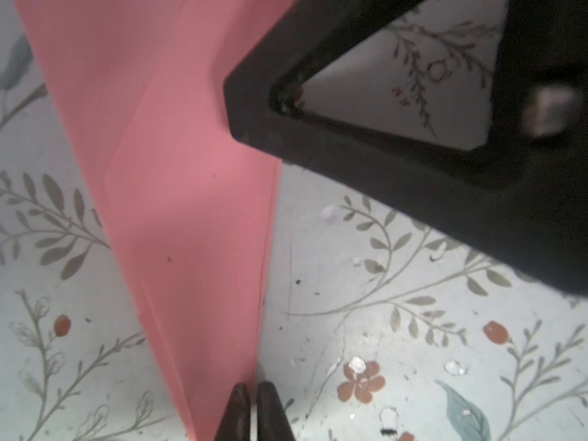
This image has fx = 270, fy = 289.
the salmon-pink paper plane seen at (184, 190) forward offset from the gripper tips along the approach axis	23 millimeters
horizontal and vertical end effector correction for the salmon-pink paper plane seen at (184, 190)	Left: 21 millimeters, up: 63 millimeters
